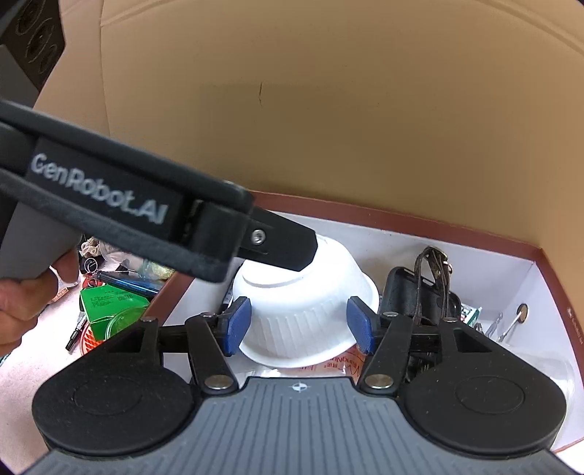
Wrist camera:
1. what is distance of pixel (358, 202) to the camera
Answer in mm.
206 millimetres
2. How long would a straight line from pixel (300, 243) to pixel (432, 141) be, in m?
0.133 metres
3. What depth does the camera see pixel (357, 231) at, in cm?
20.8 centimetres
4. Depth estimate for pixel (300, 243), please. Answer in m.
0.097 metres
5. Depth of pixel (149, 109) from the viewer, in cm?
22.3 centimetres
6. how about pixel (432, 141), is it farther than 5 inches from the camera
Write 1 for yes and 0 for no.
1
